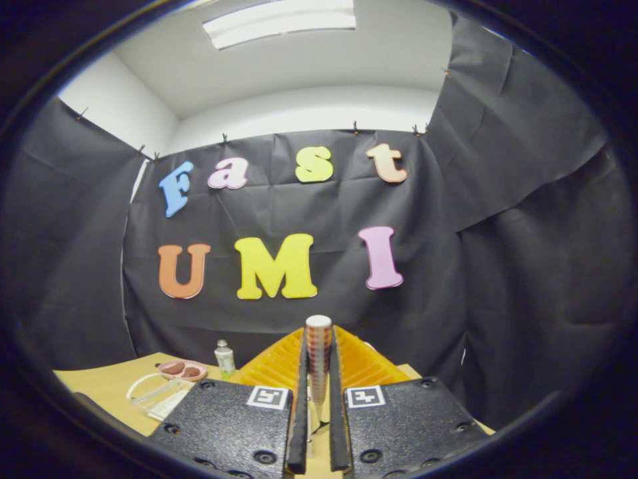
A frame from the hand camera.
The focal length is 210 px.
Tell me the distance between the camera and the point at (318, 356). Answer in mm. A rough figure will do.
Approx. 109 mm.
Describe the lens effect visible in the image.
Fisheye distortion with dark, rounded edges
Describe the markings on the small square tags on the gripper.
Black-and-white blocky marker patterns
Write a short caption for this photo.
A gripper holds a slim cylindrical object in front of black sheeting decorated with colourful letters spelling "Fast UMI".
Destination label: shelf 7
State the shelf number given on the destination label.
Shelf 7
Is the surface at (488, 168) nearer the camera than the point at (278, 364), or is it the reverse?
The point at (278, 364).
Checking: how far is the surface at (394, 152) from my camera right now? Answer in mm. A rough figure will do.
Approx. 1072 mm.
